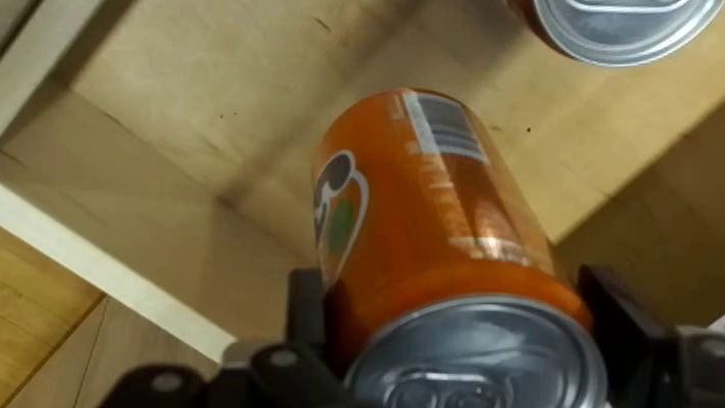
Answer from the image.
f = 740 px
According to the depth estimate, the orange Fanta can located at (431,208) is 16.0 cm from the camera.
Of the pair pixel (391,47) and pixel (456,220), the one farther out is pixel (391,47).
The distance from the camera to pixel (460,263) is 14.3 cm.
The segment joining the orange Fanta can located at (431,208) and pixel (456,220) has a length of 0.7 cm.
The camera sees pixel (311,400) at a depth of 10.6 cm.
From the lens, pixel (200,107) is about 30.7 cm away.
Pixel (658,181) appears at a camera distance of 34.6 cm.
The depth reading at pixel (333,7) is 29.4 cm.
